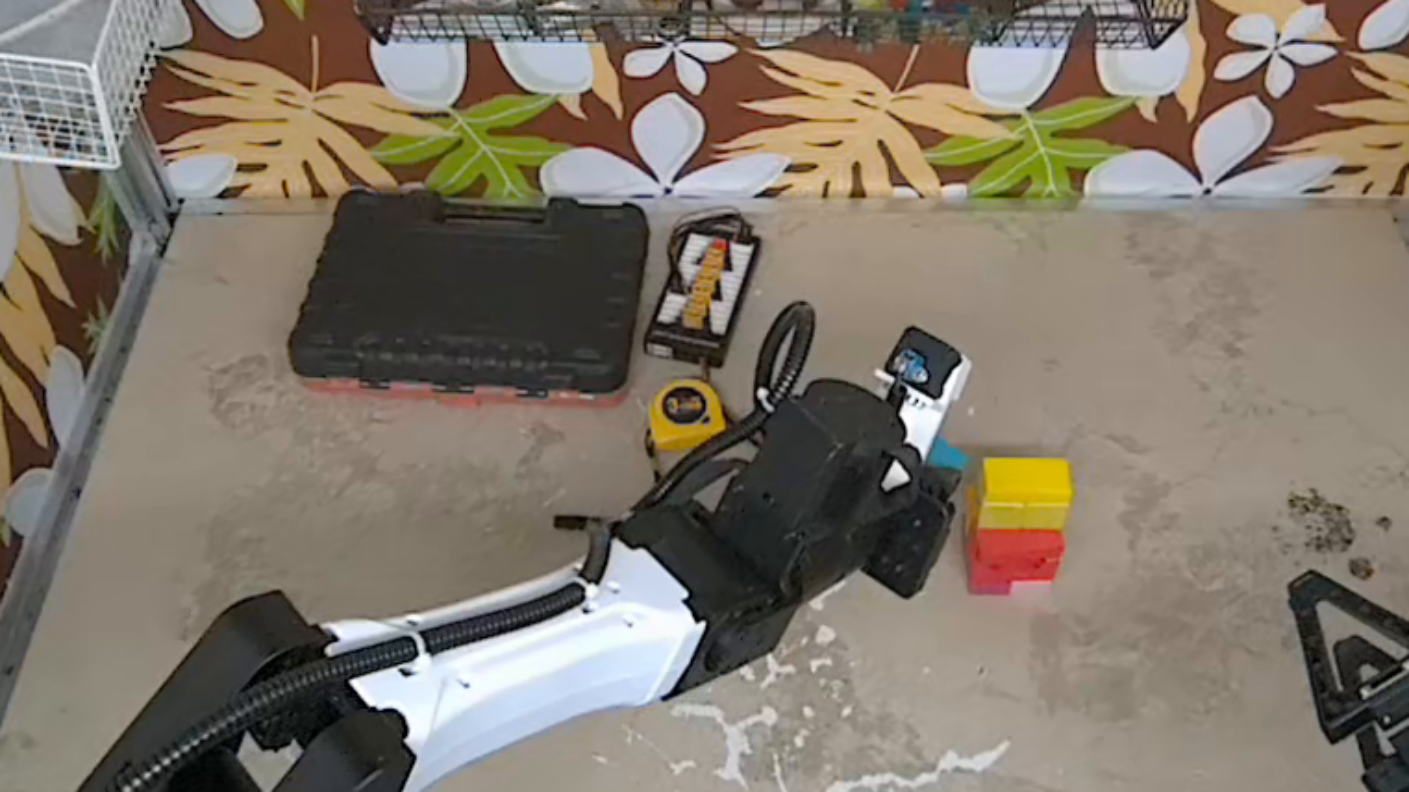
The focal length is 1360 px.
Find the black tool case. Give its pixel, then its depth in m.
(430, 297), 1.105 m
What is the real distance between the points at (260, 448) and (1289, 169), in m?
0.933
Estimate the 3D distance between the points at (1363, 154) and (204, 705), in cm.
110.6
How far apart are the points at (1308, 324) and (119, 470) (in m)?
0.990
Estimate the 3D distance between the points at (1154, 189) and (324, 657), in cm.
98.0
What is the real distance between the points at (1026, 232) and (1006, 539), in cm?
36.3
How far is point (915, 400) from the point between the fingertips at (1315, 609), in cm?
22.6
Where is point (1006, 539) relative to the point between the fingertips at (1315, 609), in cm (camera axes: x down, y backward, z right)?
0.5, -28.1, -9.7
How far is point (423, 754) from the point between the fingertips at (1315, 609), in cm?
44.1
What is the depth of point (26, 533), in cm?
105.6
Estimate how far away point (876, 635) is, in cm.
96.5
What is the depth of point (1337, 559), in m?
1.007
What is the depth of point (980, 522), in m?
0.944
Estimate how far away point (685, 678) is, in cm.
62.6
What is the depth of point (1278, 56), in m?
1.146
